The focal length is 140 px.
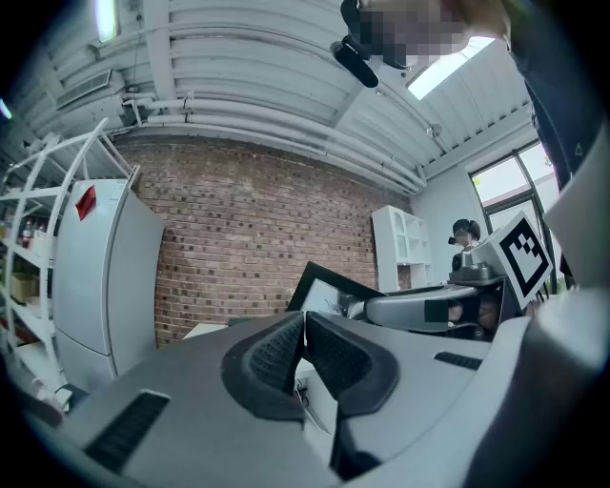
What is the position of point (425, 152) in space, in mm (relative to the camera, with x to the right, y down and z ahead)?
(2184, -1651, 1928)

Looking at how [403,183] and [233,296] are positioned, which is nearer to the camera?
[233,296]

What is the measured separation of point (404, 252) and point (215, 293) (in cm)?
204.2

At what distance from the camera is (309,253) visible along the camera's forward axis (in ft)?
4.671

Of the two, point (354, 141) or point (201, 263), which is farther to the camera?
point (354, 141)

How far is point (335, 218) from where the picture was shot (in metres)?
1.655

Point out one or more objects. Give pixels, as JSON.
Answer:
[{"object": "white fridge", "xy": [94, 276]}]

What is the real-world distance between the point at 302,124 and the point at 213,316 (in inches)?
76.74

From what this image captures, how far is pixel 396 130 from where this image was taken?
5.318 feet

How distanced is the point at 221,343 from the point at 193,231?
4.434 ft

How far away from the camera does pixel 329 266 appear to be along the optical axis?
4.860ft

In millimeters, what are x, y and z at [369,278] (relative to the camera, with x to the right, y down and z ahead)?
(782, 455, 1670)

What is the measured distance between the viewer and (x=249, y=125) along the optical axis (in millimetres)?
1176

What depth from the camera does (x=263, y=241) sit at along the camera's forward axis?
49.96 inches

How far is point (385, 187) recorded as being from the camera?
2330mm

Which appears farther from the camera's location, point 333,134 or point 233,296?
point 333,134

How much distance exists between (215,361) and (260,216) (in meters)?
1.357

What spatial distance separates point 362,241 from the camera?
5.750ft
